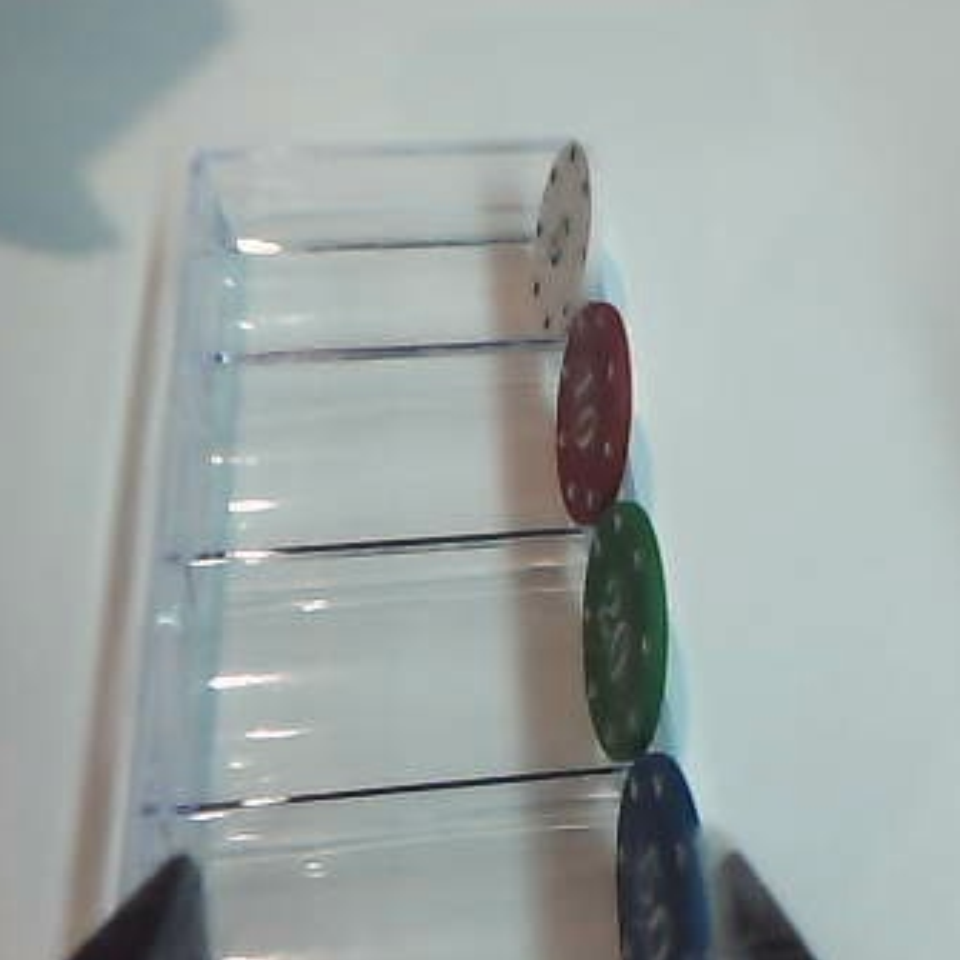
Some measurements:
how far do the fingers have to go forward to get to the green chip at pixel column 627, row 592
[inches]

3 inches

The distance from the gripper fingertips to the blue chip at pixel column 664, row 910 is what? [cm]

8 centimeters

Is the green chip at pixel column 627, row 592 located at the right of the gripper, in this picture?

Yes

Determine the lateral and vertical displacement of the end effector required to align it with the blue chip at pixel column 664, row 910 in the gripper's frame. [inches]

1 inch right and 3 inches down

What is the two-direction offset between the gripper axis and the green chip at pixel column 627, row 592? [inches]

1 inch right; 2 inches down

